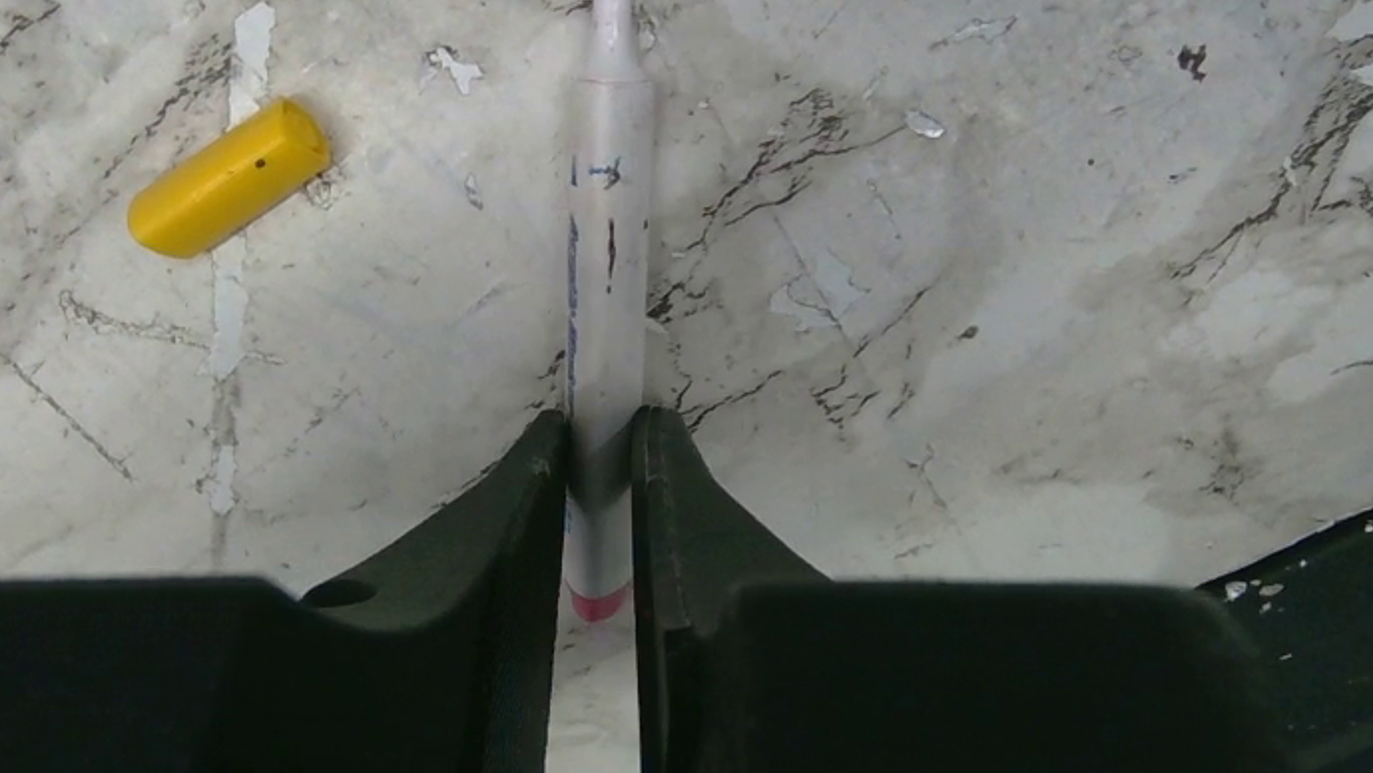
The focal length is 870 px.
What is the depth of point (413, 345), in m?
0.148
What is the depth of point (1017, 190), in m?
0.138
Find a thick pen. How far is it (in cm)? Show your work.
Location: (610, 140)
Edges: (569, 275), (646, 278)
Size in the image = sqrt((646 - 569)**2 + (278 - 275)**2) = 77 px
Actual size ~ 1.2 cm
Depth = focal length * actual size / size in the image = 870 * 1.2 / 77 = 13.6 cm
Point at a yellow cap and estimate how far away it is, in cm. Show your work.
Location: (254, 166)
Edges: (141, 242), (316, 123)
Size in the image = sqrt((316 - 141)**2 + (242 - 123)**2) = 212 px
Actual size ~ 3.2 cm
Depth = focal length * actual size / size in the image = 870 * 3.2 / 212 = 13.1 cm
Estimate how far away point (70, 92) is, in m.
0.135
